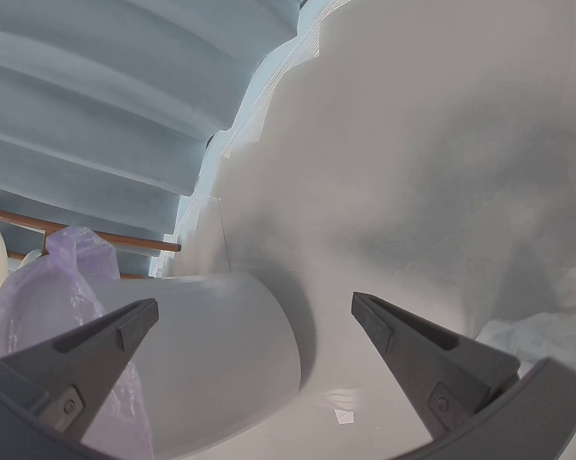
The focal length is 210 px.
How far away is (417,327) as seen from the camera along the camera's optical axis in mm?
66

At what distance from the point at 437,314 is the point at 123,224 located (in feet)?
2.330

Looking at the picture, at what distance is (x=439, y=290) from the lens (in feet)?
0.500

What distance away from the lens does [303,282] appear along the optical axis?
255 mm

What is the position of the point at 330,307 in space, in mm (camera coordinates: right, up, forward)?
(46, -83, 223)

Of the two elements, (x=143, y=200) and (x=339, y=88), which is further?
(x=143, y=200)

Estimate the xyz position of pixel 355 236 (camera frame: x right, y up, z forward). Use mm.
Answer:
(70, -7, 219)

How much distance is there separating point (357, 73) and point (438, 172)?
0.185 m

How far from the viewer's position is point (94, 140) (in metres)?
0.329

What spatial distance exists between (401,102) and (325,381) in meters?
0.309

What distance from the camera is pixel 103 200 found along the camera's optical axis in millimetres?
458

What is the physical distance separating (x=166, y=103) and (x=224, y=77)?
135mm

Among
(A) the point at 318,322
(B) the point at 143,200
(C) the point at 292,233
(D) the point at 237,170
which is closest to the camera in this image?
(A) the point at 318,322

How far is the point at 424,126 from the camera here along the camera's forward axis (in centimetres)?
17.7

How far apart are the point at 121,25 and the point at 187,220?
53.7 cm

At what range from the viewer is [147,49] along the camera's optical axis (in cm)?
24.6

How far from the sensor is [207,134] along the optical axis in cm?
43.8

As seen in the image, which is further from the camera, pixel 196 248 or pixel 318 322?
pixel 196 248

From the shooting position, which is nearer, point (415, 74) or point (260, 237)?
point (415, 74)

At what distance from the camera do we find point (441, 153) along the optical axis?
0.538 feet

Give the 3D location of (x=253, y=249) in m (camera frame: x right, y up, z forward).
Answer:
(-0.055, -0.032, 0.340)

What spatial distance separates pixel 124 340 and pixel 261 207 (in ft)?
0.974

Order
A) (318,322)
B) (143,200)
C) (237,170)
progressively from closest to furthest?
(318,322) → (237,170) → (143,200)
